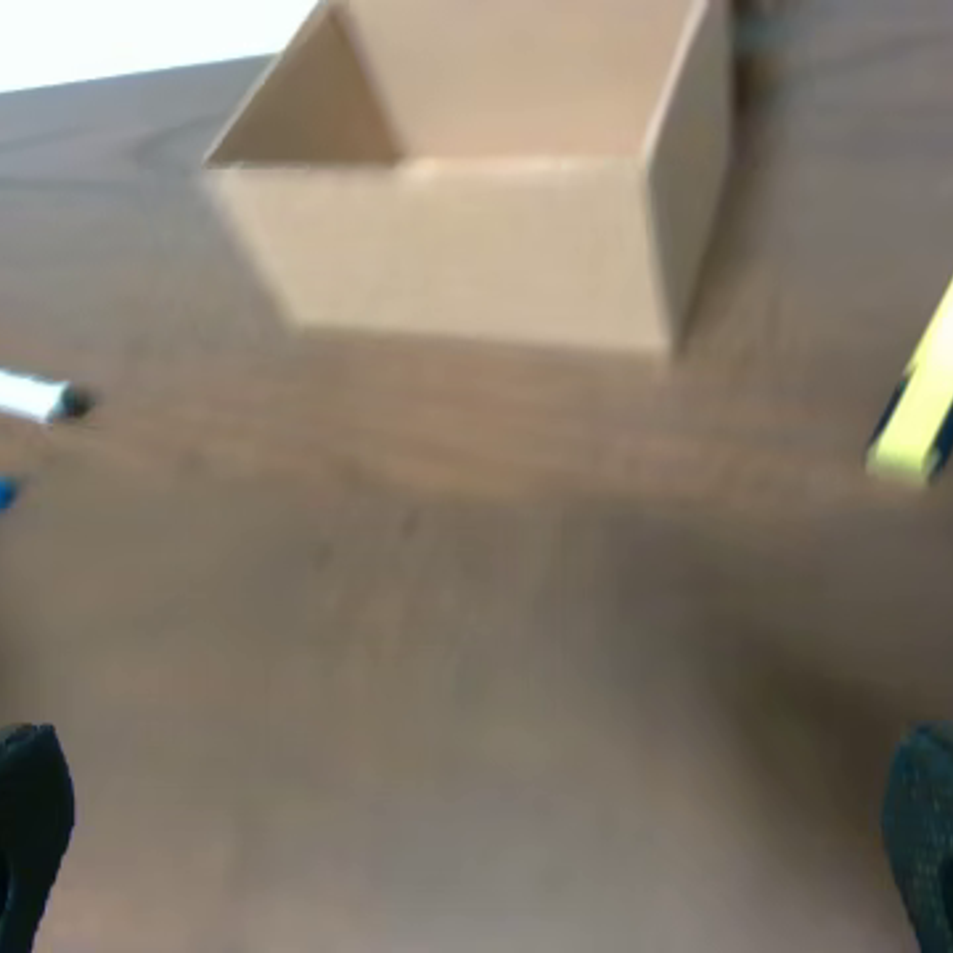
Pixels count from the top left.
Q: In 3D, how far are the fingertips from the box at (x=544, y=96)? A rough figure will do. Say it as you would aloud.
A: four hundred ten millimetres
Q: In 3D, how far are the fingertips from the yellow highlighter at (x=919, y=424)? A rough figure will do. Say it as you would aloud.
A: two hundred fifty-seven millimetres
